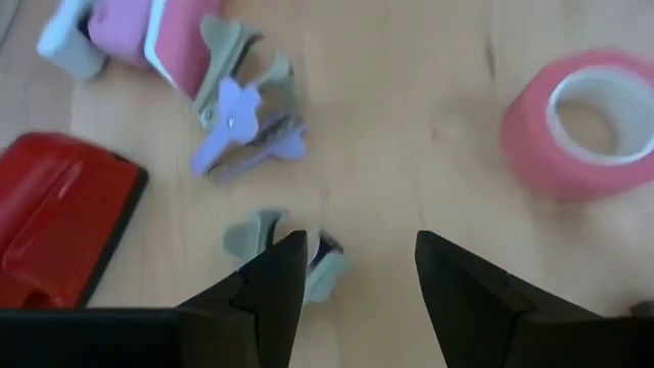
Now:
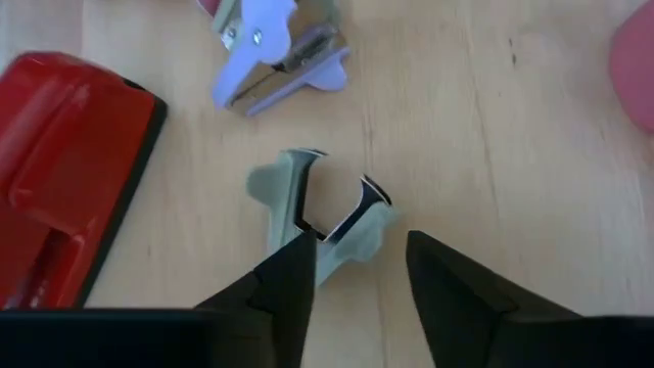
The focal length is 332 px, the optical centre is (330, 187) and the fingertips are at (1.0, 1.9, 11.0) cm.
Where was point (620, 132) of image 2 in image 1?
[515, 190]
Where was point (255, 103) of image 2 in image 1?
[228, 172]
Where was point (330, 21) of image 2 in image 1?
[290, 106]
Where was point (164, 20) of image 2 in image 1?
[146, 100]
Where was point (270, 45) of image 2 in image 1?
[241, 129]
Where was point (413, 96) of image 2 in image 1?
[359, 164]
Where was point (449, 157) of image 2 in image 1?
[389, 212]
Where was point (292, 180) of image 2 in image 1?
[260, 236]
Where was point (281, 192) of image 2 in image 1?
[251, 246]
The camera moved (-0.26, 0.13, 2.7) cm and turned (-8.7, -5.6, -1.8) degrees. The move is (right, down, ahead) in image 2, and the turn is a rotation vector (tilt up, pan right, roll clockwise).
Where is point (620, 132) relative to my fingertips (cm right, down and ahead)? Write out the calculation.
Same point in image 1: (515, 190)
Lens distortion: small
Without the rotation = (515, 190) rotated by (8.7, 5.6, 1.8) degrees = (563, 145)
Parallax in x = 563 - 620 = -57 px
Pixels from centre = 563 - 330 = 233 px
Depth = (focal length * move right - pixels from centre * move ahead) / parallax = (332 * (-0.26) - 233 * 2.7) / (-57) = (-86.32 - 629.1) / (-57) = -715.42 / (-57) = 12.6 cm
Right of the camera: about 11.2 cm
Down from the camera: about -2.1 cm
Offset = (right, down, depth) - fingertips = (11.2, -2.1, 12.6) - (1.0, 1.9, 11.0) = (10.2, -4.0, 1.6) cm
Between the fingers? no
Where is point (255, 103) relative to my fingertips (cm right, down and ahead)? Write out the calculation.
Same point in image 1: (228, 172)
Lens distortion: small
Without the rotation = (228, 172) rotated by (8.7, 5.6, 1.8) degrees = (262, 119)
Parallax in y = 119 - 103 = 16 px
Pixels from centre = 119 - 187 = -68 px
Depth = (focal length * move down - pixels from centre * move ahead) / parallax = (332 * 0.13 - (-68) * 2.7) / 16 = (43.16 - (-183.6)) / 16 = 226.76 / 16 = 14.2 cm
Right of the camera = (x - centre x) * depth / focal length = (255 - 330) * 14.2 / 332 = -3.2 cm
Down from the camera = (y - centre y) * depth / focal length = (103 - 187) * 14.2 / 332 = -3.6 cm
Offset = (right, down, depth) - fingertips = (-3.2, -3.6, 14.2) - (1.0, 1.9, 11.0) = (-4.2, -5.5, 3.2) cm
Between the fingers? no
